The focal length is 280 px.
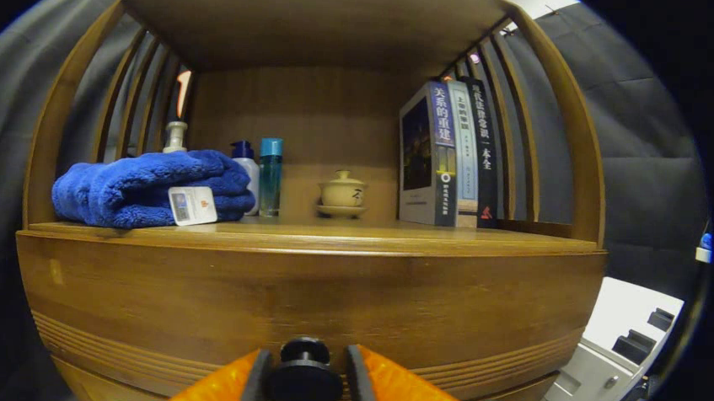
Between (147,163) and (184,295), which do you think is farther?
(147,163)

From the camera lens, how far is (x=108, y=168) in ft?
0.460

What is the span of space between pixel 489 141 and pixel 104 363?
1.805 feet

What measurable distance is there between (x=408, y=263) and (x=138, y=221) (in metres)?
0.185

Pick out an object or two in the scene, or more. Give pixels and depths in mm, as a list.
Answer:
- folded blue towel (143, 189): 158 mm
- pump bottle (174, 135): 406 mm
- small lidded cup (342, 194): 450 mm
- teal bottle (270, 176): 445 mm

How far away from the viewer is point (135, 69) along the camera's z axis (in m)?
0.281

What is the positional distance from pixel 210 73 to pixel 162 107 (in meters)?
0.204

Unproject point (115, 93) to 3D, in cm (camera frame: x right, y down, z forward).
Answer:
(-31.7, -19.8, 24.6)

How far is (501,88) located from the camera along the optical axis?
14.04 inches

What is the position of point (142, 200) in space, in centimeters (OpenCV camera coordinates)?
(-15.4, -0.7, 15.7)

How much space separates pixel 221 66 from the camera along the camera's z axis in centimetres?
50.3

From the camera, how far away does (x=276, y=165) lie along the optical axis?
0.448 metres

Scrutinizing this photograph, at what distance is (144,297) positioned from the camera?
0.428 ft

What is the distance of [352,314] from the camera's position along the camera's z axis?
0.502 feet

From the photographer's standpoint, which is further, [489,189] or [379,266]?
[489,189]

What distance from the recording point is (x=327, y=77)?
554mm

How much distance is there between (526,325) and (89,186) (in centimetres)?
36.8

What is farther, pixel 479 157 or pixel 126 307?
pixel 479 157
